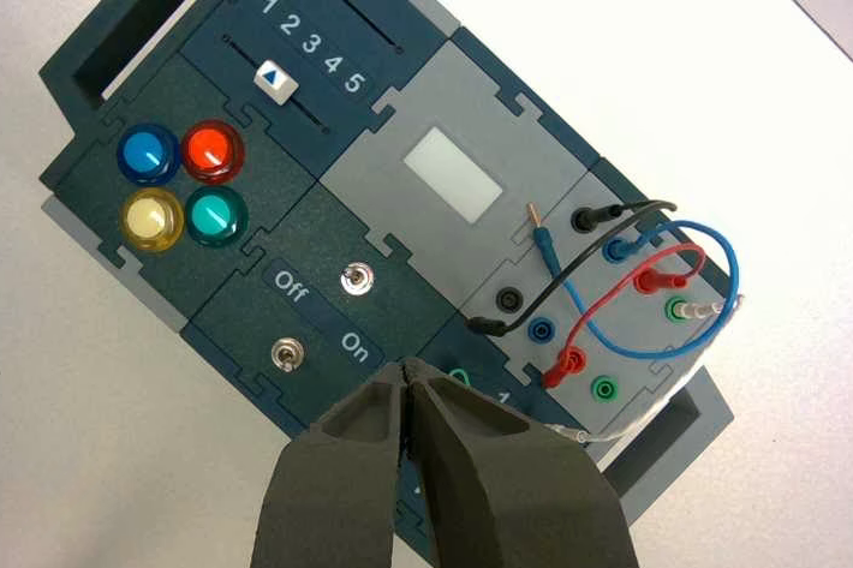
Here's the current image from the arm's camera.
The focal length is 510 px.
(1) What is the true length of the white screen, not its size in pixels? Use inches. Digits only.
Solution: 1.9
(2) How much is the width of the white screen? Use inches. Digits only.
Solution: 1.0
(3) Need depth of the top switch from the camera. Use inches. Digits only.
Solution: 10.4
